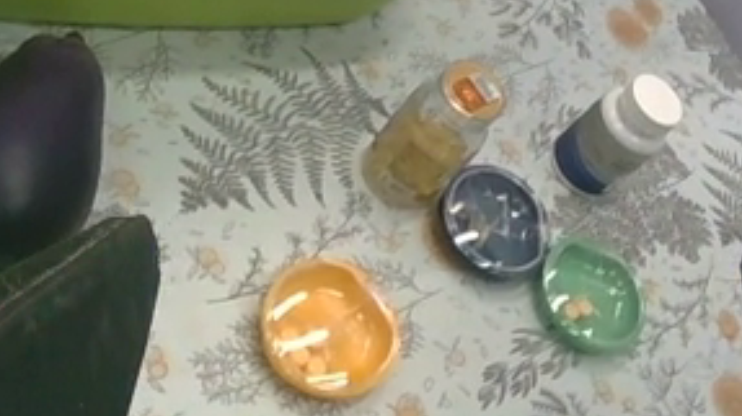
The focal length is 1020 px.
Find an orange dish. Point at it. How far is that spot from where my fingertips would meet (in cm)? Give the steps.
Where the fingertips would meet: pixel (451, 245), depth ≈ 14.9 cm
Orange dish: pixel (329, 321), depth ≈ 53.2 cm
Ahead = object depth - fingertip depth = 53.2 - 14.9 = 38.3 cm
Right of the fingertips ≈ -6.7 cm
Down from the fingertips ≈ 8.6 cm
Straight-line distance = √(ahead² + right² + down²) = √(38.3² + (-6.7)² + 8.6²) = 39.8 cm
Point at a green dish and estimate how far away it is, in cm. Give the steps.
Pixel: (588, 288)
Edges: (590, 246), (590, 352)
Apparent size = 352 - 246 = 106 px
Actual size ≈ 6.7 cm
Distance from the camera = focal length × actual size / apparent size = 1020 × 6.7 / 106 = 64.5 cm
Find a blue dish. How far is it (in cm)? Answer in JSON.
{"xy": [489, 215], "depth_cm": 61.3}
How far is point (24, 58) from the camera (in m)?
0.474
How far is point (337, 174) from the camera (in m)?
0.594
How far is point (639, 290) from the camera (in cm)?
63.7
